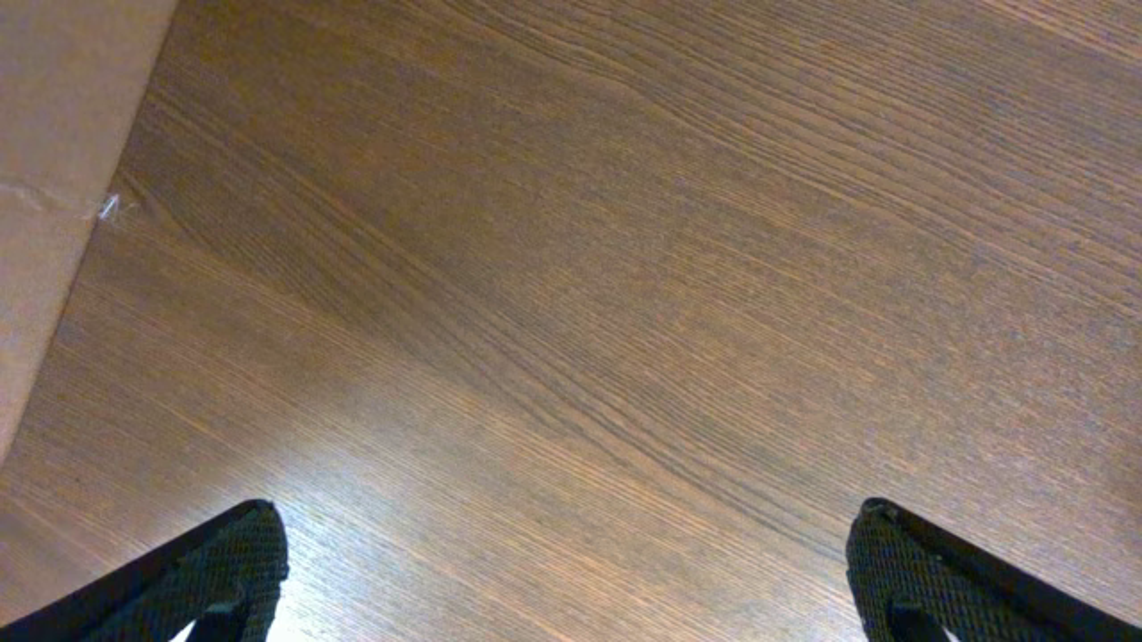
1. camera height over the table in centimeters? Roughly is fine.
30
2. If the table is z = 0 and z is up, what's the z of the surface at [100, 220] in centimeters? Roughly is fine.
0
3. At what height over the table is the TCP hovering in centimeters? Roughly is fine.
21
